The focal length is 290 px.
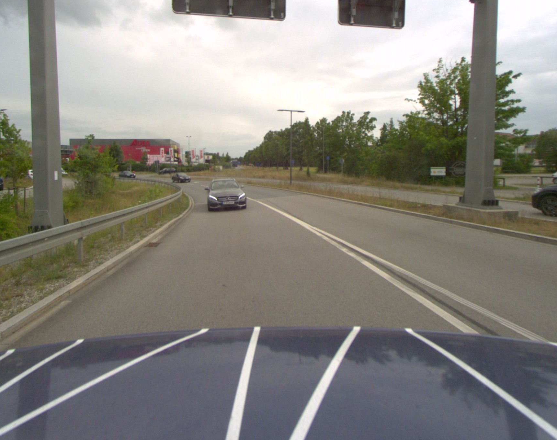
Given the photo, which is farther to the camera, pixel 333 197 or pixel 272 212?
pixel 333 197

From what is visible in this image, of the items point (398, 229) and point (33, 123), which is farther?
point (398, 229)

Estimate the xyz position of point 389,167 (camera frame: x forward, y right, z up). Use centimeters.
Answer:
(2885, 1064, 515)

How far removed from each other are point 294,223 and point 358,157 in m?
28.9

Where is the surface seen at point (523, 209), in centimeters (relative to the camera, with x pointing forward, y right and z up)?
(1272, 984, 50)

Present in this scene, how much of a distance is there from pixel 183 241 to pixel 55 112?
4458 millimetres

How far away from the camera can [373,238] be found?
7.60m

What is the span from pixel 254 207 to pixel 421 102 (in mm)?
16899

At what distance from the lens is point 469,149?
8.81 metres

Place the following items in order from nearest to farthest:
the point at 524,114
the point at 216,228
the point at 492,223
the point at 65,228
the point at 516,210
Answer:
the point at 65,228 → the point at 492,223 → the point at 216,228 → the point at 516,210 → the point at 524,114

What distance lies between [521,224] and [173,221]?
1084 centimetres

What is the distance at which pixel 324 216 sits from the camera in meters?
11.3

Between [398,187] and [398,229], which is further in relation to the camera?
[398,187]

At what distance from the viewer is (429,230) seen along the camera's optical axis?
834 centimetres

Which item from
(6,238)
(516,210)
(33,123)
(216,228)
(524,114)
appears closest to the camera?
(33,123)

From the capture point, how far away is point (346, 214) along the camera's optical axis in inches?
455

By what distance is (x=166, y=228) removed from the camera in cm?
949

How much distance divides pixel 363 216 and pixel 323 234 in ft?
11.0

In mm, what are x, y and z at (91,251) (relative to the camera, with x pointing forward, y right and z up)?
(6816, -4418, -732)

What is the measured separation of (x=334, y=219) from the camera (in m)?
10.8

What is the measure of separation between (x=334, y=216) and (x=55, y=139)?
9058 mm

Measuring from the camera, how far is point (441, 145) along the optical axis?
76.6 feet

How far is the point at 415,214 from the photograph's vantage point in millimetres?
10464
